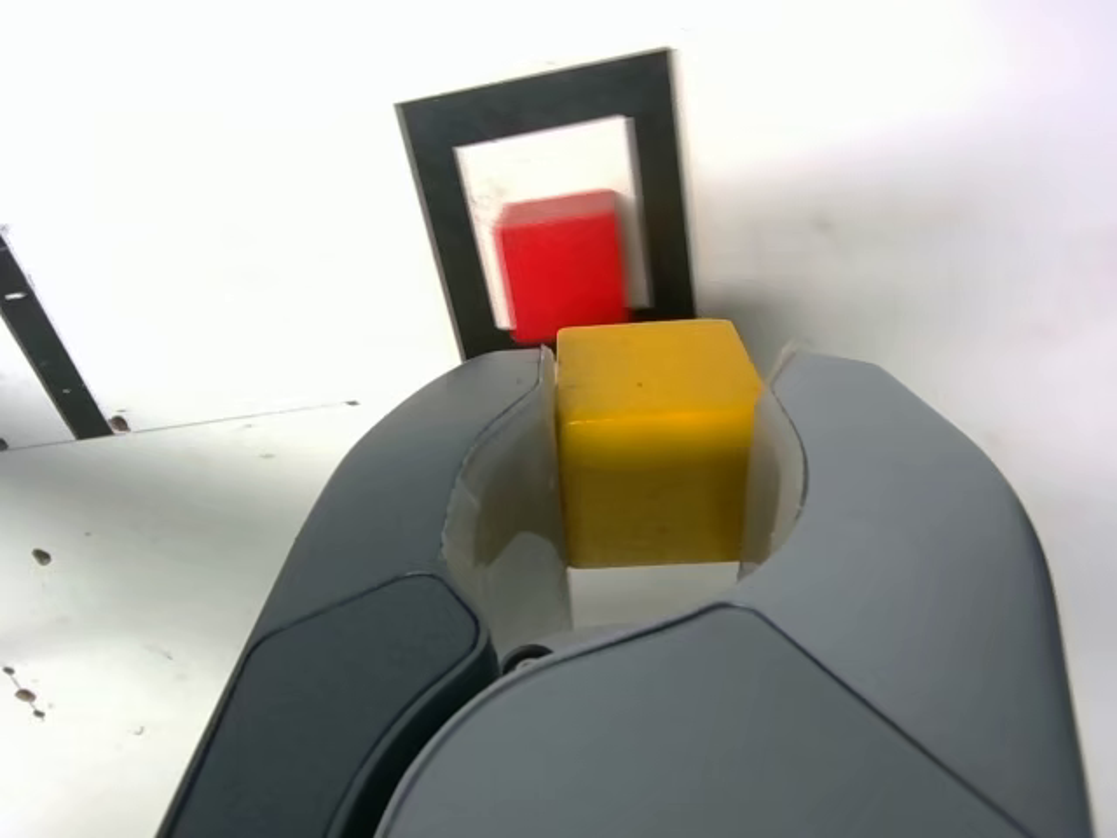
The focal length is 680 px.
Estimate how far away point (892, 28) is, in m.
0.221
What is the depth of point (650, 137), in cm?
24.0
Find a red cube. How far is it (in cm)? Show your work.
Position in the image: (561, 245)
Opposite edges: (503, 276), (622, 258)
Span in the image = sqrt((622 - 503)^2 + (276 - 258)^2) = 120 px
Real span: about 4.0 cm
Depth = focal length * real span / span in the image = 680 * 4.0 / 120 = 22.7 cm
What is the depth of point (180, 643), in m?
0.374
